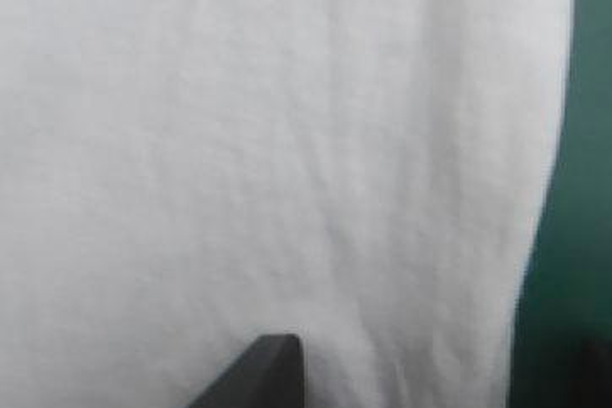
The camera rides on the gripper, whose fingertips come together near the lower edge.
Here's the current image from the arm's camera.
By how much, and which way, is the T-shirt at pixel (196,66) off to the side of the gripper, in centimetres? Left 3.3 cm.
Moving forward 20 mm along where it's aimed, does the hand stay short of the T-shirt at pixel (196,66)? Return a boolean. False
